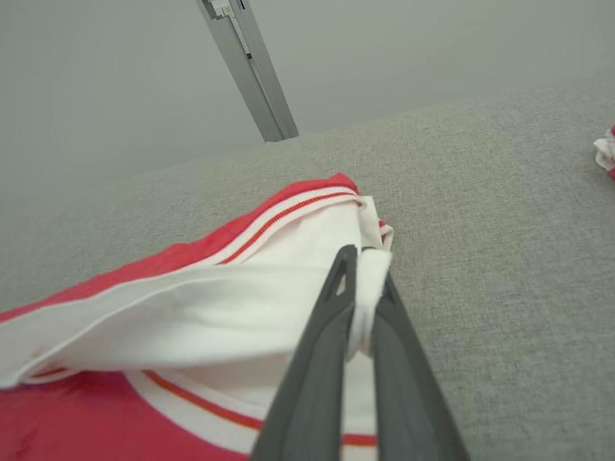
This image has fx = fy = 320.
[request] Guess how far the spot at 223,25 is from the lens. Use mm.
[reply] 533 mm
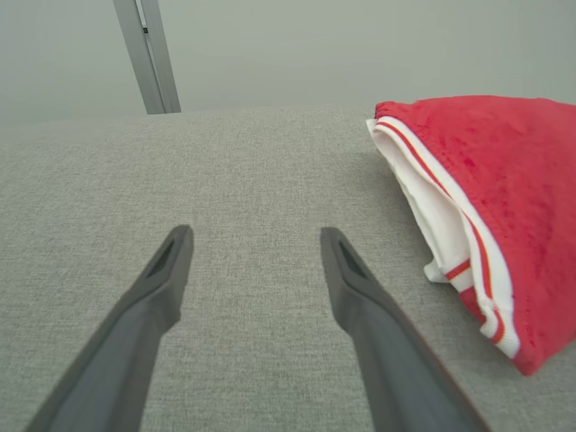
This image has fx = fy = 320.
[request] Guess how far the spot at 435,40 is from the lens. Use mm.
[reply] 624 mm
